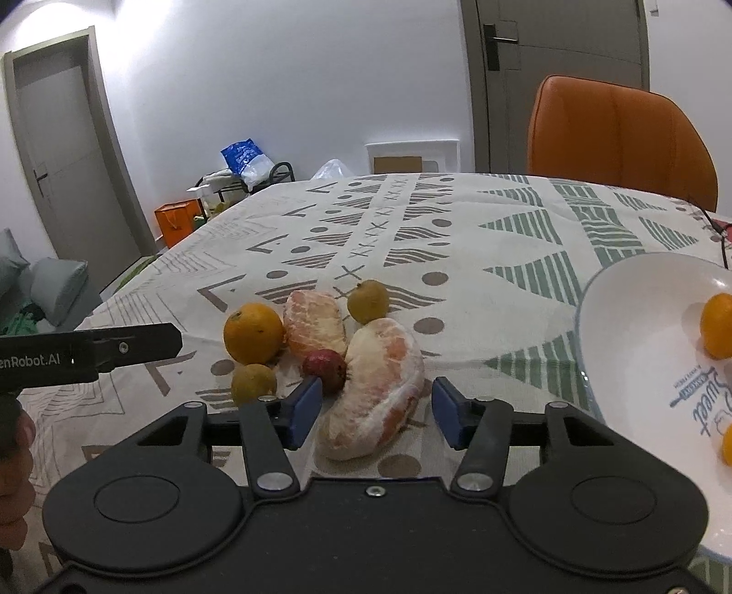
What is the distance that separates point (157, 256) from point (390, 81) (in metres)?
2.125

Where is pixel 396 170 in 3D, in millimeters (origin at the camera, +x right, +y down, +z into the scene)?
(103, -655, 1616)

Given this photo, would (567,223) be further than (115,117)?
No

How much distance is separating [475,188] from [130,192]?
2.693 metres

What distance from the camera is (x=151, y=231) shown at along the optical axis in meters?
2.319

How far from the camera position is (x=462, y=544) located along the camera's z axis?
41mm

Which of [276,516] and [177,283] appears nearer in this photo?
[276,516]

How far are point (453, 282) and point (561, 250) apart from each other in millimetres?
105

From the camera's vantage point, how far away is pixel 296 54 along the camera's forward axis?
1389 millimetres

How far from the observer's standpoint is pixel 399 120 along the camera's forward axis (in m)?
1.505

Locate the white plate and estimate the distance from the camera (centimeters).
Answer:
(641, 329), 15.9 centimeters

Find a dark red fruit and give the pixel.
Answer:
(325, 369)

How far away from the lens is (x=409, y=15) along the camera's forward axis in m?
1.149

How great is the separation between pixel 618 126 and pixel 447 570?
80.8 centimetres

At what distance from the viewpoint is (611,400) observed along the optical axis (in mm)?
118

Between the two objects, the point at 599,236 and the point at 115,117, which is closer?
the point at 599,236

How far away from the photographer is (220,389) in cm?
19.1

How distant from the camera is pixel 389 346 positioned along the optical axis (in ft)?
0.586

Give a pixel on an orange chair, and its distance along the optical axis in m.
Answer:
(617, 141), 0.528 m

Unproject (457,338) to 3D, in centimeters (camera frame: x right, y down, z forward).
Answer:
(4.8, 2.2, 19.8)
